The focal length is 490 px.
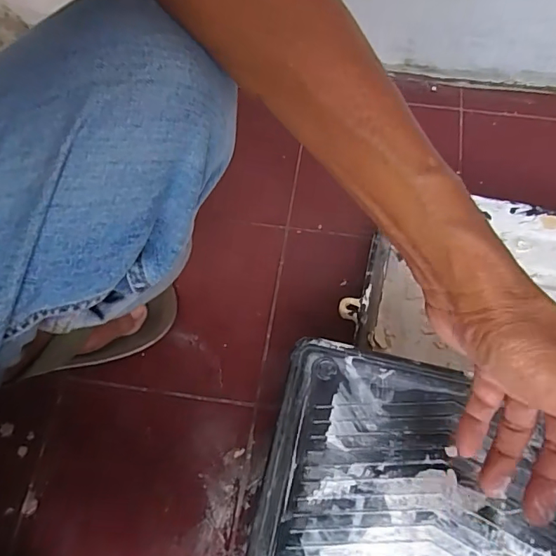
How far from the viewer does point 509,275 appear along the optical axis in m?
0.184

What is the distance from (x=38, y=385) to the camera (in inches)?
20.85

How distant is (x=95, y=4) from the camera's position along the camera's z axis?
21.7 centimetres

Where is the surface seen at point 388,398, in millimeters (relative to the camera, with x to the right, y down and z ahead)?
(95, 100, 413)

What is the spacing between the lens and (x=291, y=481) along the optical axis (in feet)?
1.368

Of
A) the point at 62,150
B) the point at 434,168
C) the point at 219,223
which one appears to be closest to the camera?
the point at 434,168

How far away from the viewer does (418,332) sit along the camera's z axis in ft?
1.654

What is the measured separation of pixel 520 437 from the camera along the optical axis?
251 millimetres

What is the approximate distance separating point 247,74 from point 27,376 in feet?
1.401

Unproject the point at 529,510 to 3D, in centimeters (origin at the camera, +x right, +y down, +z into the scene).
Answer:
(12.4, 11.2, 23.8)

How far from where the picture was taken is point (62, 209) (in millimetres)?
232

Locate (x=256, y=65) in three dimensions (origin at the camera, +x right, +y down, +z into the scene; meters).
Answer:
(-0.008, -0.089, 0.199)

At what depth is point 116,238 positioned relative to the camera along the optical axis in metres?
0.250

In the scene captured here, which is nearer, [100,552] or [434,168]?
[434,168]

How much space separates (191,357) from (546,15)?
55.0 cm

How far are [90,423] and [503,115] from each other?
609 mm

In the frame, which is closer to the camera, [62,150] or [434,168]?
[434,168]

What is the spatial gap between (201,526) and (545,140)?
0.592 meters

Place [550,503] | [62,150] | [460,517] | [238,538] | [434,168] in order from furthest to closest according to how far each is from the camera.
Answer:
[238,538], [460,517], [550,503], [62,150], [434,168]

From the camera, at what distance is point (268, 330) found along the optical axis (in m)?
0.536

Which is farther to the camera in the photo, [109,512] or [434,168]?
[109,512]

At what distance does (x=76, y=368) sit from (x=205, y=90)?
0.396 m

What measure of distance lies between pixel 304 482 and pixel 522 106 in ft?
1.738
